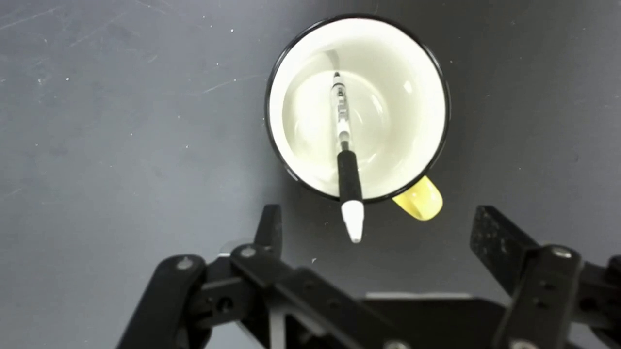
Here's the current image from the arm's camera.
Query: Point column 183, row 223 nearer to the lens than the pen at column 350, row 177?
[A] No
[B] Yes
Result: A
Query: Check which of point column 75, row 63 and point column 385, row 195 is farther from the camera.
[A] point column 385, row 195
[B] point column 75, row 63
Result: B
Query: Compute the depth of point column 497, row 59 in camera coordinates.
[A] 13.6 cm
[B] 27.6 cm
[C] 56.1 cm
[D] 113.8 cm
Result: B
